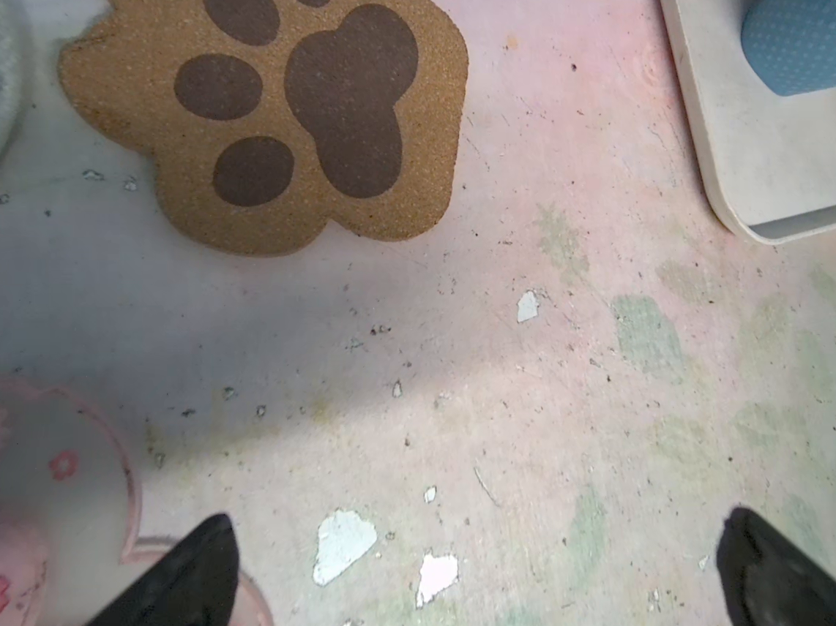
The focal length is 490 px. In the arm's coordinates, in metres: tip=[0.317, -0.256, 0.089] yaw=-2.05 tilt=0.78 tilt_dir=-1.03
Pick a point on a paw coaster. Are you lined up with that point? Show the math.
Paw coaster: at (268, 69)
Where the gripper would land if lowered straight down: (364, 451)
Gap right in the image ≈ -0.036 m
Gap up in the image ≈ 0.115 m
Image right, in the arm's axes = (cos(yaw), sin(yaw)) = (cos(-2.05), sin(-2.05)) = (-0.461, -0.887)
Image up, in the arm's axes = (-sin(yaw), cos(yaw)) = (0.887, -0.461)
Move = gap right × image right + gap up × image up = -0.036 × (-0.461, -0.887) + 0.115 × (0.887, -0.461) = (0.119, -0.021) m
Goal = tip + move = (0.317, -0.256) + (0.119, -0.021) = (0.436, -0.277) m
Distance to move = √(0.119² + (-0.021)²) = 0.121 m
Lined up (within 0.02 m)? 0.121 ≥ 0.02, so no
